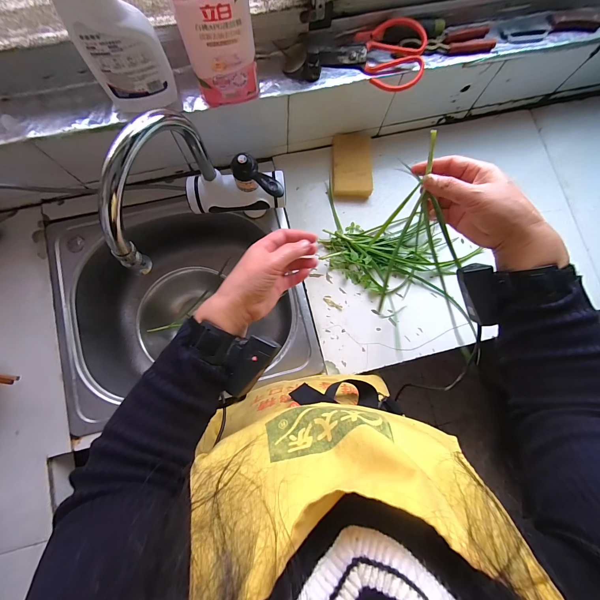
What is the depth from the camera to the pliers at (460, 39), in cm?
49.2
